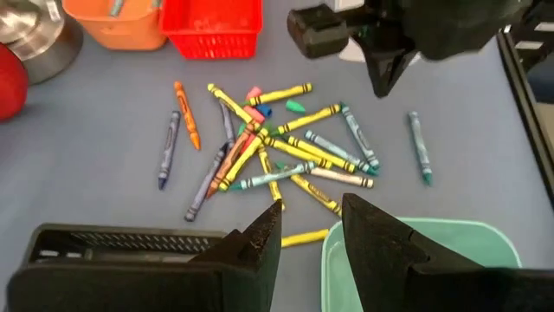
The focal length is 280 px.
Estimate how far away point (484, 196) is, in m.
0.300
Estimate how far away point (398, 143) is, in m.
0.320
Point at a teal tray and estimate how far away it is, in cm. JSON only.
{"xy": [470, 237], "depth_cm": 24.2}
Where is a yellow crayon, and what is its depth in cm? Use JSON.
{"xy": [280, 94], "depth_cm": 32.8}
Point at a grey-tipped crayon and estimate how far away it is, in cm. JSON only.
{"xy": [193, 211], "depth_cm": 27.8}
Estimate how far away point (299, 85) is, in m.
0.345
